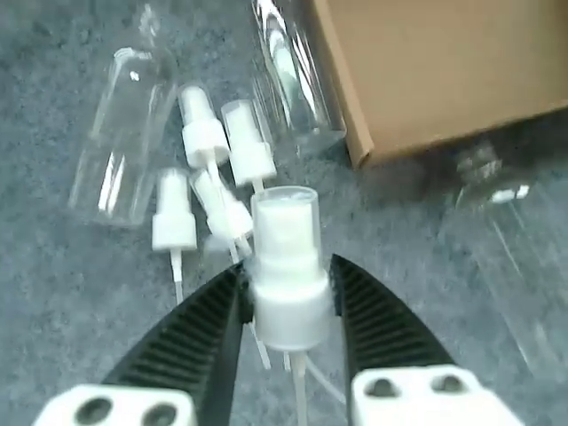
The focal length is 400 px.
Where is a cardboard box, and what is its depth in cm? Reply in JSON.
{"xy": [429, 73], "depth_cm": 21.9}
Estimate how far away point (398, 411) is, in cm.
7.1
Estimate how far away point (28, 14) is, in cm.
23.6
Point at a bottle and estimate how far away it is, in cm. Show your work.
Location: (115, 177)
Endpoints: (103, 223), (158, 16)
Span in the image = √((158 − 103)² + (223 − 16)²) = 214 px
Real span ≈ 12.2 cm
Depth = focal length × real span ÷ span in the image = 400 × 12.2 ÷ 214 = 22.8 cm
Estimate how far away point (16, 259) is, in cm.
23.0
